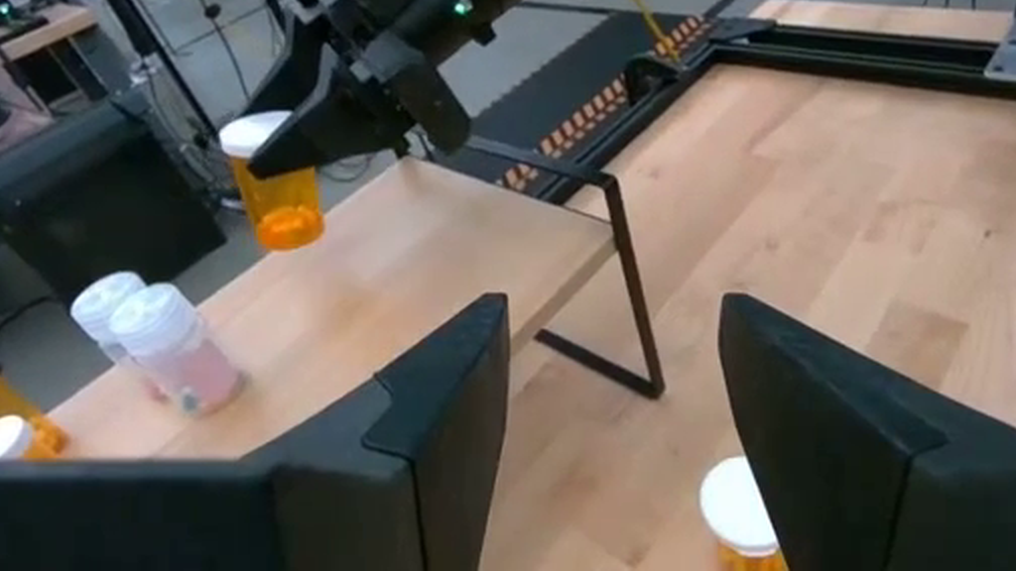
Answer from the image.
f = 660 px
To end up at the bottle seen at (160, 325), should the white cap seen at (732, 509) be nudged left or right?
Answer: Left.
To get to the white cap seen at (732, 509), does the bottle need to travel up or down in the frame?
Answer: Down.
